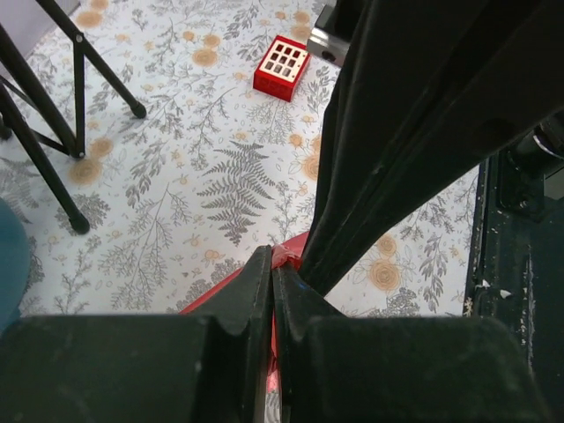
### i need the depth for the red square toy at (278, 72)
[a] 52.0 centimetres
[b] 28.4 centimetres
[c] 15.5 centimetres
a

### To get my fingers lined up with the red square toy at (278, 72), which way and how far do I move sideways (cm)?
right by 0.5 centimetres

